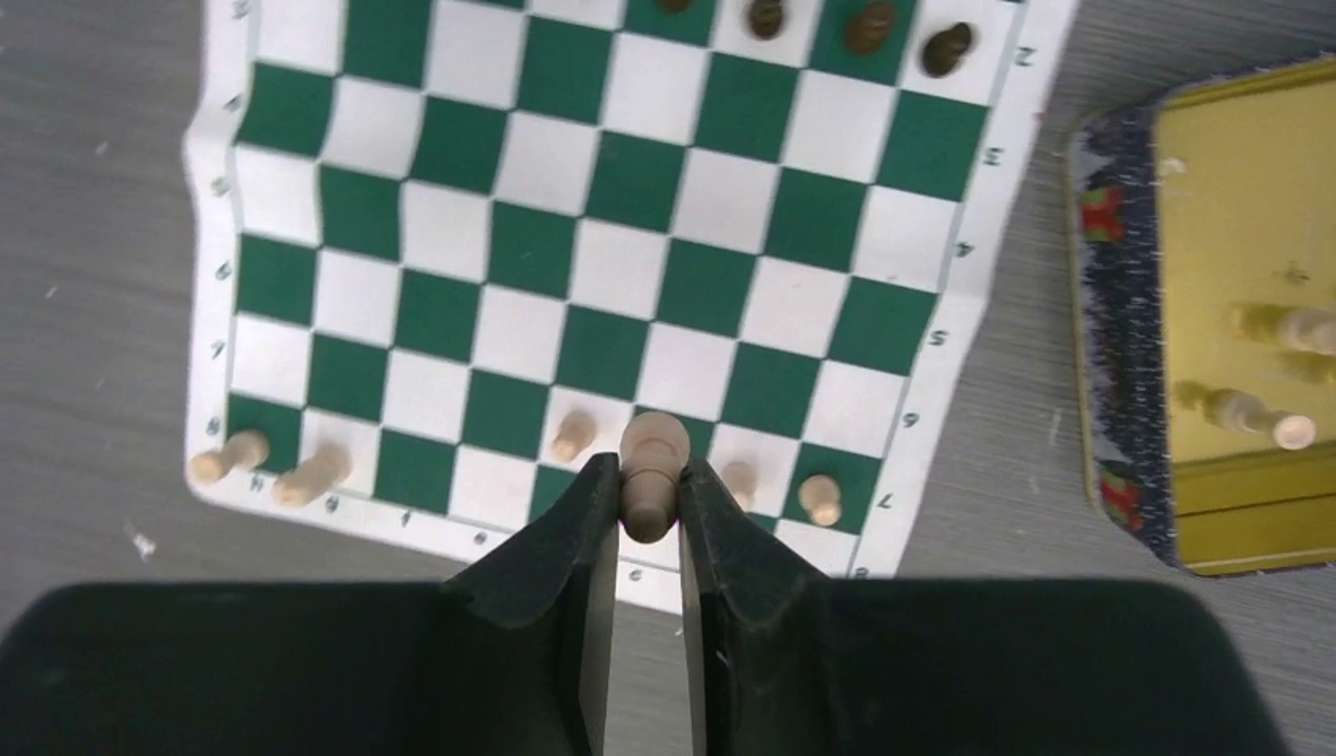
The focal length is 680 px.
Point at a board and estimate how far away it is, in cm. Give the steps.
Location: (558, 205)
Edge pixels: (195, 284), (987, 288)
Span in pixels = √((987 − 195)² + (288 − 284)²) = 792 px
Real span ≈ 34.1 cm
Depth = focal length × real span ÷ span in pixels = 680 × 34.1 ÷ 792 = 29.3 cm
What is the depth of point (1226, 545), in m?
0.245
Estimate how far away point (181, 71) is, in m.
0.283
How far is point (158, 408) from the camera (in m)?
0.318
